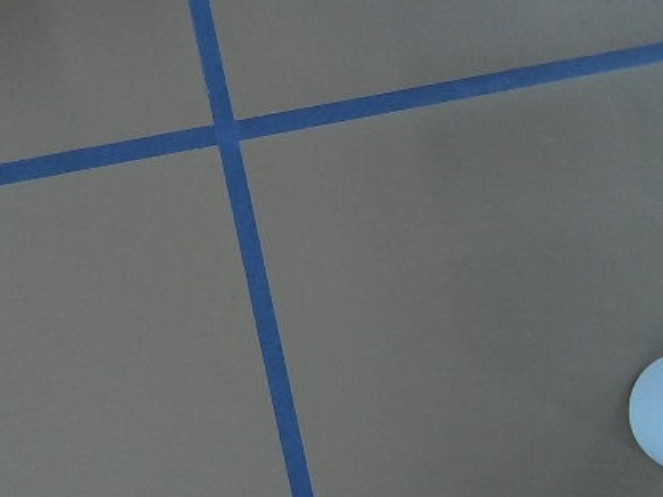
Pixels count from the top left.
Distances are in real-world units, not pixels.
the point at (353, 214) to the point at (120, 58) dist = 13.4 centimetres
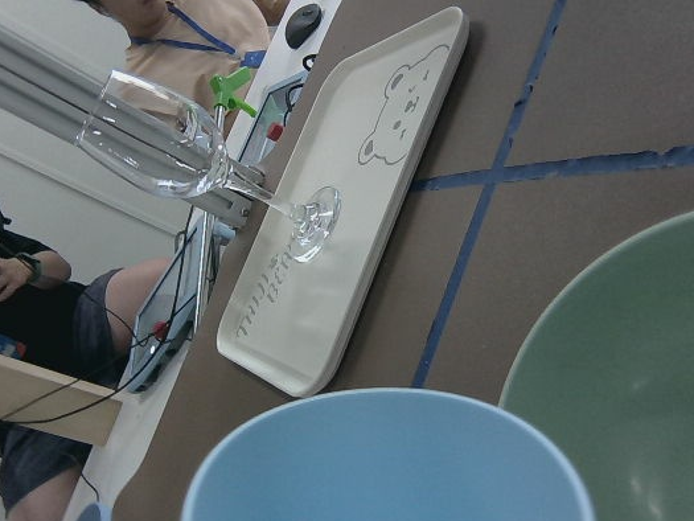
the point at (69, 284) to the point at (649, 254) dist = 162.1 centimetres
